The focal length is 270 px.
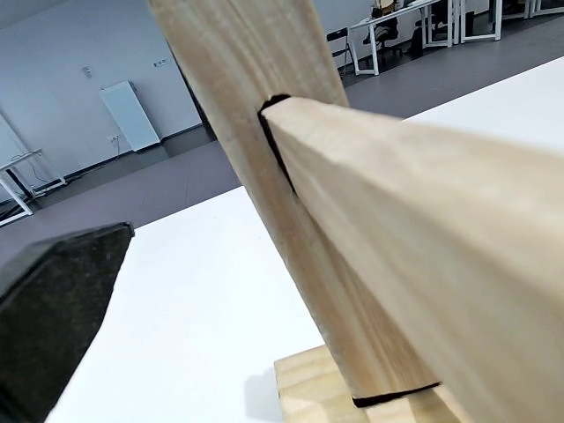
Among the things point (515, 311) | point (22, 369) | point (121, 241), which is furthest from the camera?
point (121, 241)

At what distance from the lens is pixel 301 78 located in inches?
2.91

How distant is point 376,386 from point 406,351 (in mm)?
21

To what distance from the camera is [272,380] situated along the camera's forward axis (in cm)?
16.9

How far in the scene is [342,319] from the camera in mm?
97

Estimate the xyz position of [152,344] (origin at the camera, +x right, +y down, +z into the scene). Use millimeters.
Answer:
(-105, 101, 221)

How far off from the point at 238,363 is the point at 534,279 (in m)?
0.194

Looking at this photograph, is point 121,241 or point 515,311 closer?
point 515,311

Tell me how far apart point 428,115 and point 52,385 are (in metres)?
0.554

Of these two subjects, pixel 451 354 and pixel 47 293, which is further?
pixel 47 293

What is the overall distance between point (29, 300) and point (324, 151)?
2.95 inches

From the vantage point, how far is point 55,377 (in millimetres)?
66

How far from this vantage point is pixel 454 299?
0.104 ft

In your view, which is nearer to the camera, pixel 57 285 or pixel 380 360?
pixel 57 285

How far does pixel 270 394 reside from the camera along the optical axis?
0.533ft

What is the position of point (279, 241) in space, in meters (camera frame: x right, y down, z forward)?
(0.000, 0.007, 0.088)

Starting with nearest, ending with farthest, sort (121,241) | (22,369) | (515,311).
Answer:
(515,311)
(22,369)
(121,241)

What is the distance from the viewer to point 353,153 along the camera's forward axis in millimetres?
42

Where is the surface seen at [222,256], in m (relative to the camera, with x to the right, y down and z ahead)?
(-0.064, 0.038, 0.297)

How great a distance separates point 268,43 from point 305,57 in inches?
0.41

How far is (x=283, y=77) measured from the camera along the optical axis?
0.240 ft

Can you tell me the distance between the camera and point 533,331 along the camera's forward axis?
2.4cm

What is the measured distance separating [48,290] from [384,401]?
5.11 inches
